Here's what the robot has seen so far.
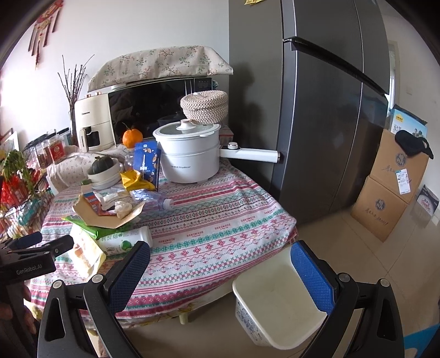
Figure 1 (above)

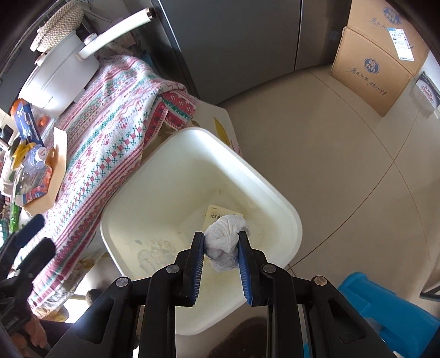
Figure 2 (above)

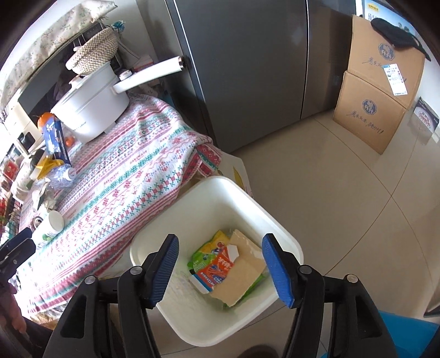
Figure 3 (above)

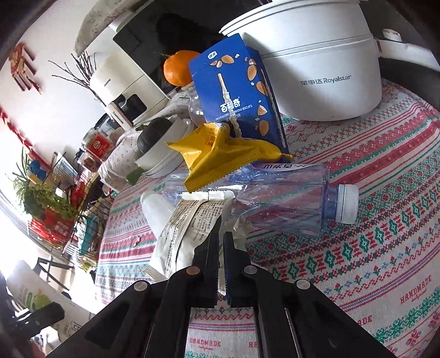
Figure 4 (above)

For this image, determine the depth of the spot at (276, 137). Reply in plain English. About 16.6 centimeters from the camera.
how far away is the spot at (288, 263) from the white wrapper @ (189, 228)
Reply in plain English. It comes to 9.6 centimeters.
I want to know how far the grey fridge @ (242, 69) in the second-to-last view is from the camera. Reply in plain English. It's roughly 36.4 centimeters from the lens.
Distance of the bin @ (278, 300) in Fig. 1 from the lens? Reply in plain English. 43.2 centimeters, roughly.
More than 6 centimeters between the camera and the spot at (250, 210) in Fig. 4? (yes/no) yes
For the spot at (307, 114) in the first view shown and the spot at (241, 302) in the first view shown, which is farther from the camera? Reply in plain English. My answer is the spot at (307, 114) in the first view shown.
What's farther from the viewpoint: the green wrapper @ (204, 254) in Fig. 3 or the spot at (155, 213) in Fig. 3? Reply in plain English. My answer is the green wrapper @ (204, 254) in Fig. 3.
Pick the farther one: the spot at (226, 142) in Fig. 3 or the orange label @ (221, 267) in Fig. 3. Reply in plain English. The spot at (226, 142) in Fig. 3, by depth.
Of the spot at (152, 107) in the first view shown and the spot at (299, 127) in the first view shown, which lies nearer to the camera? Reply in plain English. The spot at (299, 127) in the first view shown is nearer.
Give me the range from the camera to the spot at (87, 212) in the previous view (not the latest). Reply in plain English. 25.8 centimeters from the camera.
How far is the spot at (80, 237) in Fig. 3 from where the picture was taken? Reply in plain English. Roughly 23.2 centimeters.
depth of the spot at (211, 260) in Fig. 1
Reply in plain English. It's 33.9 centimeters away.
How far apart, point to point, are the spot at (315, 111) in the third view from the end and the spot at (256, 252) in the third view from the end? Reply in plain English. 60.9 centimeters
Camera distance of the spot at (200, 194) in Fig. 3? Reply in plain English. It's roughly 30.9 centimeters from the lens.
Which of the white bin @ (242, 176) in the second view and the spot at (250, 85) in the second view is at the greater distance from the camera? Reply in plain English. The spot at (250, 85) in the second view is the more distant one.
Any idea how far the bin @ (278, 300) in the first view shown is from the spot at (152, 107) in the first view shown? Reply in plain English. approx 84.9 centimeters
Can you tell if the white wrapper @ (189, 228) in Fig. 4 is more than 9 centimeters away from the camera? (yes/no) yes
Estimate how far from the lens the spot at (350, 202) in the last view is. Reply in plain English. Depth: 9.8 centimeters.
